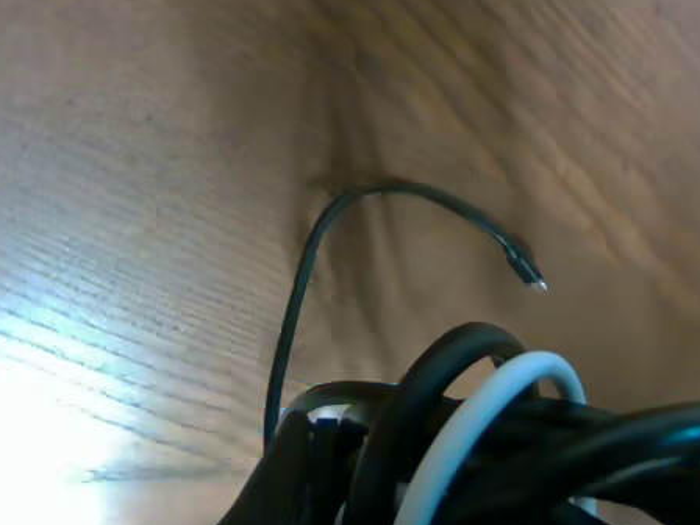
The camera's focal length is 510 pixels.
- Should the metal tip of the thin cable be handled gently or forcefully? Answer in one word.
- Gently
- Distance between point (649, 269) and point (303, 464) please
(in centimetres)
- 30.7 cm
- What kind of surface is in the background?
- It is a brown surface with a visible wood grain.
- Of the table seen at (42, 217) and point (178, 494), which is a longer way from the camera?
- Point (178, 494)
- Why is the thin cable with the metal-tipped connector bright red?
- That thin cable isn't red; it is black.
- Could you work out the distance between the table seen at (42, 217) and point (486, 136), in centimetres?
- 19.2 cm
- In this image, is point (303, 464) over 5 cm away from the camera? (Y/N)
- Y
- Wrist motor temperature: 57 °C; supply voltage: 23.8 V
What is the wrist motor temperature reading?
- 57 °C
